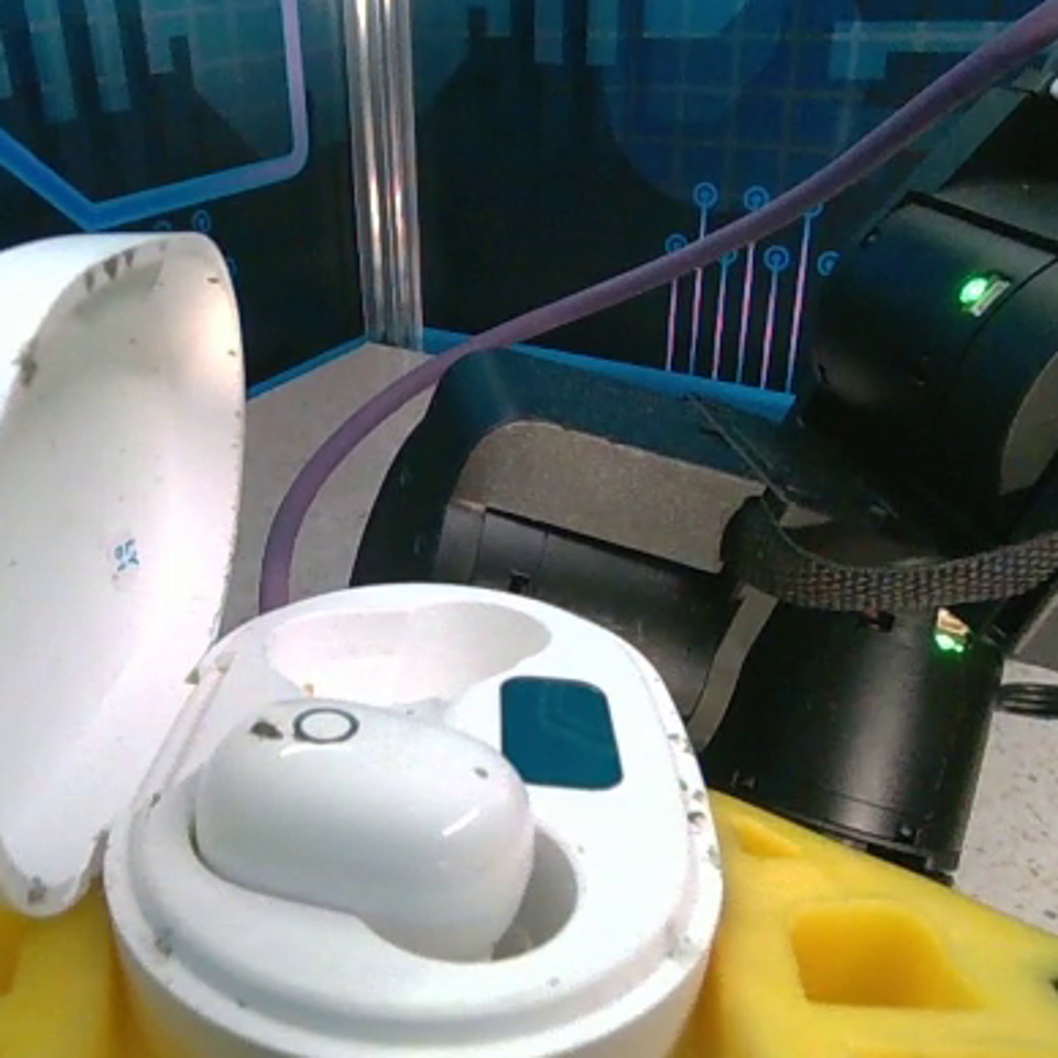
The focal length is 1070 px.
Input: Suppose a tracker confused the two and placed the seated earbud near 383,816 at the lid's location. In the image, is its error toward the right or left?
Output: left
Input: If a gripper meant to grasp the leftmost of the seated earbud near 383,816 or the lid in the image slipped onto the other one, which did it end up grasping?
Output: the seated earbud
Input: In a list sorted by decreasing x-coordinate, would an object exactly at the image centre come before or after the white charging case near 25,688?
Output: before
